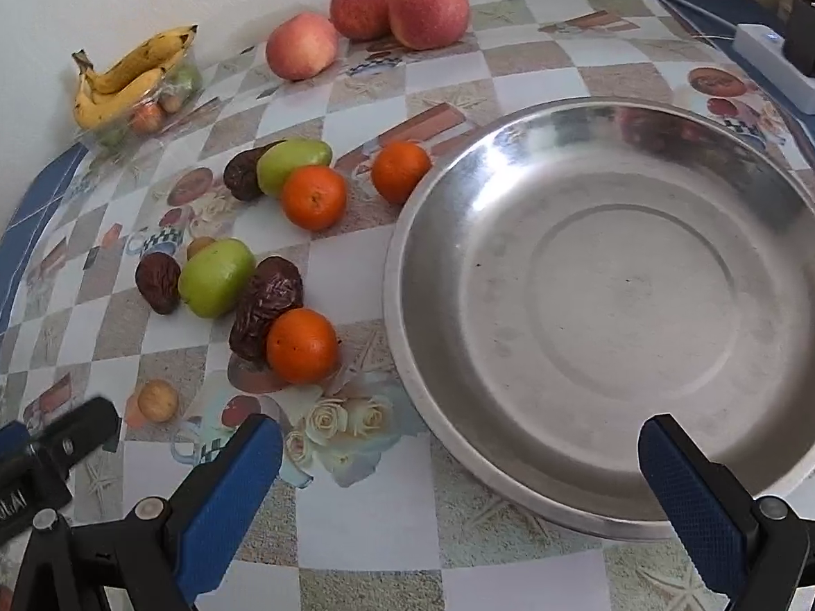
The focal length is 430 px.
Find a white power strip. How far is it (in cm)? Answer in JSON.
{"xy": [757, 43], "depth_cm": 27.5}
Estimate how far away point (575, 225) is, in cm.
22.7
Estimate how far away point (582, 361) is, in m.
0.189
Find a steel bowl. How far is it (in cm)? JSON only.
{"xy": [607, 265], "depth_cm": 21.2}
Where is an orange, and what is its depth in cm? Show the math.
Location: (303, 347)
Opposite edges: (299, 308), (303, 383)
Apparent size = √((303 − 299)² + (383 − 308)²) = 75 px
True size ≈ 3.5 cm
Distance = focal length × true size / apparent size = 430 × 3.5 / 75 = 20.1 cm
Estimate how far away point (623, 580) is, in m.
0.136
